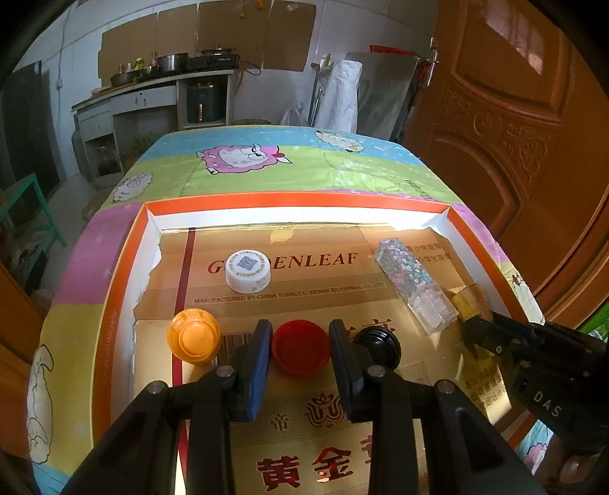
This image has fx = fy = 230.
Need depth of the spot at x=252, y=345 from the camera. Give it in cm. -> 9.3 centimeters
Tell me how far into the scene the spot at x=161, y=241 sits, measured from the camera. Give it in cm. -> 16.7 centimeters
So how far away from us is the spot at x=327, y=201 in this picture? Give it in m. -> 0.190 meters
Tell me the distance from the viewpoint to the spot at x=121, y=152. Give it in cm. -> 116.4 centimeters
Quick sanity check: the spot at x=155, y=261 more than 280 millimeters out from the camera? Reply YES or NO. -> NO
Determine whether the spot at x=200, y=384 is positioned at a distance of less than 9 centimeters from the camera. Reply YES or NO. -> YES
